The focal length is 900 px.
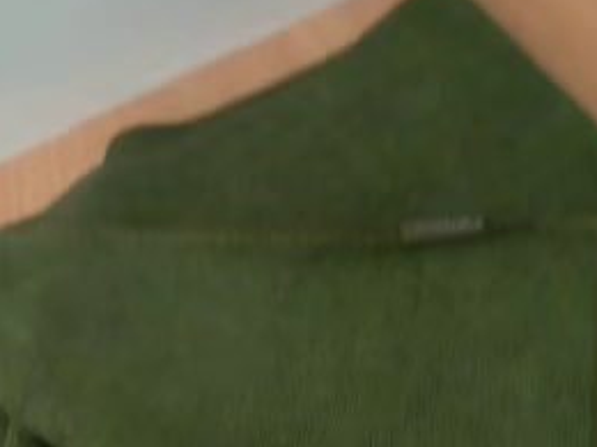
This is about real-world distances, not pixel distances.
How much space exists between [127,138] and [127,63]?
0.134 ft

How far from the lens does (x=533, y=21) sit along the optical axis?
1.619 feet

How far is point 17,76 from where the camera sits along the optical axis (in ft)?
1.525

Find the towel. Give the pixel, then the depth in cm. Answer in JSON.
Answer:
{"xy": [402, 409], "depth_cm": 34.4}

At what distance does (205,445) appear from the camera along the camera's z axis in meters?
0.351

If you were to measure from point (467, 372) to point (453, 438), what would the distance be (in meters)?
0.030

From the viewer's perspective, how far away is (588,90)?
0.451m

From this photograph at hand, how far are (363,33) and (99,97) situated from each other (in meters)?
0.147

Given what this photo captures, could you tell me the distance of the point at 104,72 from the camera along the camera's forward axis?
480 mm

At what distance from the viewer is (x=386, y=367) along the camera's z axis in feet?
1.177

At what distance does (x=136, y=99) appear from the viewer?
0.498 meters

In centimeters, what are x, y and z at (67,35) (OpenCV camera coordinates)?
(-11.7, -9.5, 45.8)

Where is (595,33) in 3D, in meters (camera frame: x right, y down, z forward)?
(0.149, -0.094, 0.475)

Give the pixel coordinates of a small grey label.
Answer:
(446, 225)

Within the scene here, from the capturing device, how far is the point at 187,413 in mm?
365
